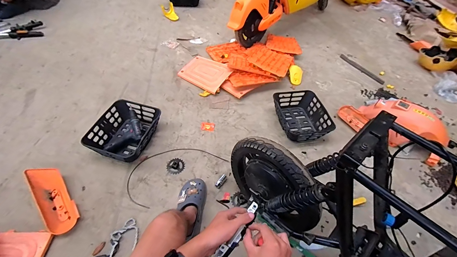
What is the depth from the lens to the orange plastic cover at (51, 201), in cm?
93.5
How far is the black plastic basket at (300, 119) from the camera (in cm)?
130.3
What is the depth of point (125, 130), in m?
1.070
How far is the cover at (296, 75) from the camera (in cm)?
157.3
